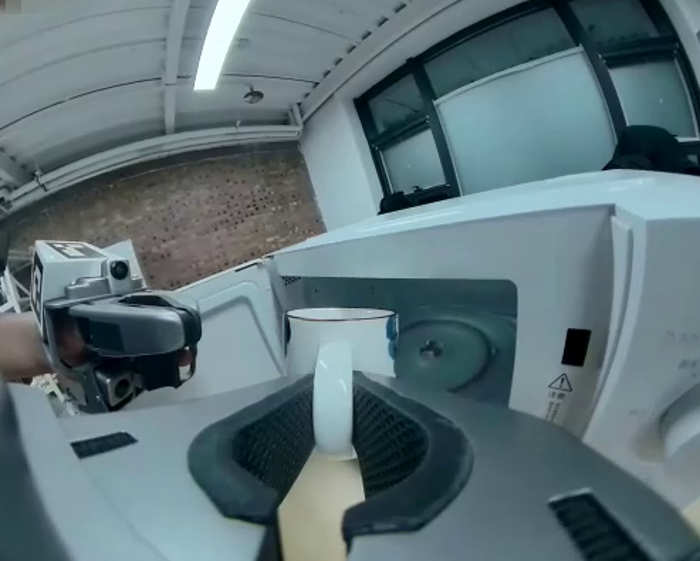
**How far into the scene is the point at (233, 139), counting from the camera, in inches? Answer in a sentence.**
The point at (233, 139) appears at a camera distance of 89.7 in.

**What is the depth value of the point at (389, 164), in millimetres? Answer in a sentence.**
The distance between the lens and the point at (389, 164) is 2664 mm.

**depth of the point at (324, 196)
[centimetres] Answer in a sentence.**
The camera sees the point at (324, 196) at a depth of 328.8 cm.

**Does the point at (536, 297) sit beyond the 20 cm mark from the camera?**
nope

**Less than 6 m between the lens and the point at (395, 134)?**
yep

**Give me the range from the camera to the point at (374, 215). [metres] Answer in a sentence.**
In this image, the depth of the point at (374, 215) is roughly 2.794 m.

